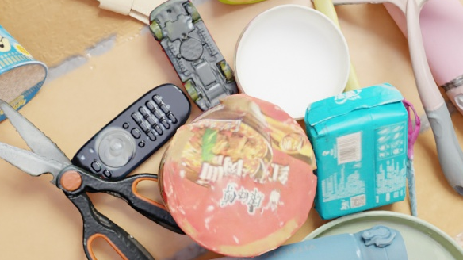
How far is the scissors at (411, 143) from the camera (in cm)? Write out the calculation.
Edges: (408, 101), (415, 216)
Physical span parallel to the image plane ≈ 11.4 cm
Apparent span = √((415 - 408)² + (216 - 101)²) = 115 px
Focal length ≈ 730 px
Distance from the camera = focal length · physical span / apparent span = 730 · 11.4 / 115 = 72.4 cm
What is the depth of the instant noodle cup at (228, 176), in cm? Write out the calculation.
Edges: (237, 93), (237, 257)
Physical span parallel to the image plane ≈ 15.1 cm
Apparent span = 257 - 93 = 164 px
Distance from the camera = focal length · physical span / apparent span = 730 · 15.1 / 164 = 67.2 cm
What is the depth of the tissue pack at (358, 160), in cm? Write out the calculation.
Edges: (361, 88), (361, 211)
Physical span parallel to the image plane ≈ 11.8 cm
Apparent span = 211 - 88 = 123 px
Distance from the camera = focal length · physical span / apparent span = 730 · 11.8 / 123 = 70.0 cm
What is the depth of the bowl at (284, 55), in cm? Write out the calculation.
Edges: (233, 64), (350, 64)
Physical span parallel to the image plane ≈ 11.7 cm
Apparent span = 350 - 233 = 117 px
Distance from the camera = focal length · physical span / apparent span = 730 · 11.7 / 117 = 73.0 cm
